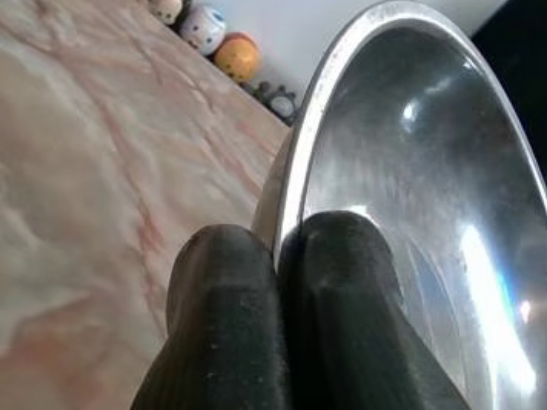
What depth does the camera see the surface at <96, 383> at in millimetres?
287 millimeters.
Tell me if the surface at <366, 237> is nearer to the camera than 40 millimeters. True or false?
False.
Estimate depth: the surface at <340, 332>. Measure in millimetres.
70 millimeters.
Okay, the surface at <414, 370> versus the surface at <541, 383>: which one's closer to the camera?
The surface at <414, 370>.
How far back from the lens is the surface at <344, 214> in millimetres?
101 millimeters.
